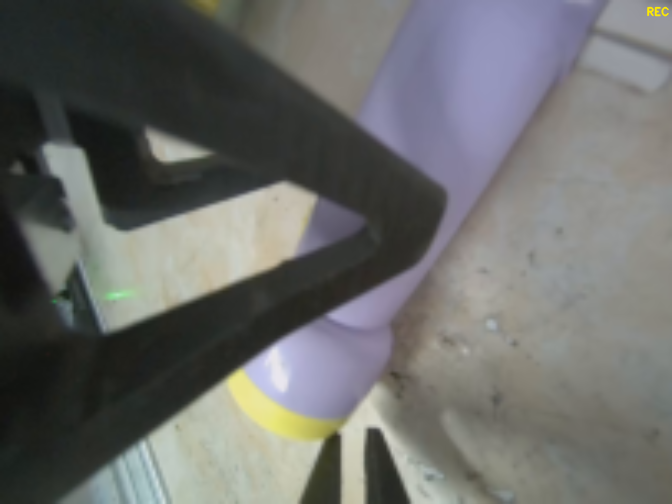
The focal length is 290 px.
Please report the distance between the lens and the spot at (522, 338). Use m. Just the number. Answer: 0.077
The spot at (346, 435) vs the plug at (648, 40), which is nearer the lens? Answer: plug at (648, 40)
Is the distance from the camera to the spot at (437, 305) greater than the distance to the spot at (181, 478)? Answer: no
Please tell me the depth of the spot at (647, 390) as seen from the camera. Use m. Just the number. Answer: 0.061
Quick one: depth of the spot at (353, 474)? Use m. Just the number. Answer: 0.110
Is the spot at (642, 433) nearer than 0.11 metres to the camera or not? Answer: yes
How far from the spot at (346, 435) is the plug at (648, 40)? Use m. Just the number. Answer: 0.138
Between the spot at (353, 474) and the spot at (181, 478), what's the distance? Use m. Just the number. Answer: 0.149
